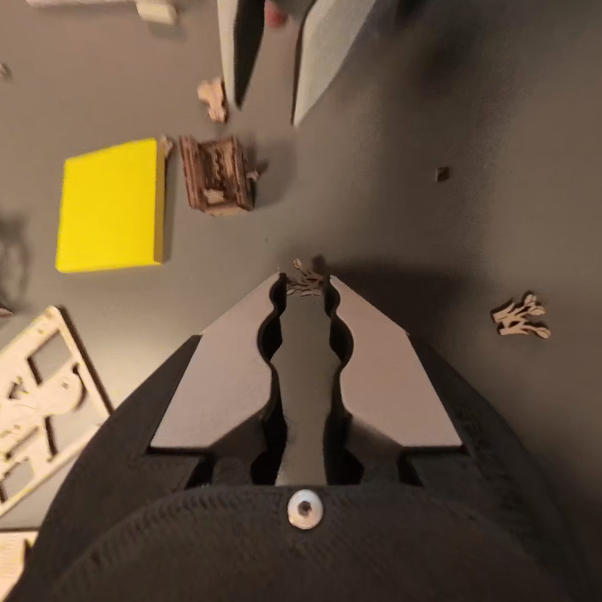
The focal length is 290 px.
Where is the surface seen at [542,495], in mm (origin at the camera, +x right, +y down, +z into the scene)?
(46, 37, 54)

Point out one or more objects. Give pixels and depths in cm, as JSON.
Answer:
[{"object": "grey table", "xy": [451, 204], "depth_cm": 14.6}, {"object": "brown assembled block", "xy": [218, 176], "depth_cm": 16.9}]

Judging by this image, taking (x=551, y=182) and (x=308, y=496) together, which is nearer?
(x=308, y=496)

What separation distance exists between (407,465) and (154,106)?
25.3 cm

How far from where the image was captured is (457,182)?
0.147 meters

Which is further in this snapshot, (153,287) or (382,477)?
(153,287)

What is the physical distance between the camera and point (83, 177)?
8.08 inches

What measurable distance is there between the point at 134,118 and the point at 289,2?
0.135 meters

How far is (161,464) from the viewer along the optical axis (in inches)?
2.37

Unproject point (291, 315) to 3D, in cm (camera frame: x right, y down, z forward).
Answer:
(-0.5, 0.8, 16.1)

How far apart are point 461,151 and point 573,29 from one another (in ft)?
0.246

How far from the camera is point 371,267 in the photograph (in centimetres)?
15.2

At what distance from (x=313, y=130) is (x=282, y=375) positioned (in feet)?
0.459

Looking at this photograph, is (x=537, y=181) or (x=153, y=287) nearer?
(x=537, y=181)

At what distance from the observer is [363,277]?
6.02 inches

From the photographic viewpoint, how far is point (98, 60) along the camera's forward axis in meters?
0.227

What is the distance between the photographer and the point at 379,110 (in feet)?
0.535

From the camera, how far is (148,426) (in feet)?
0.222
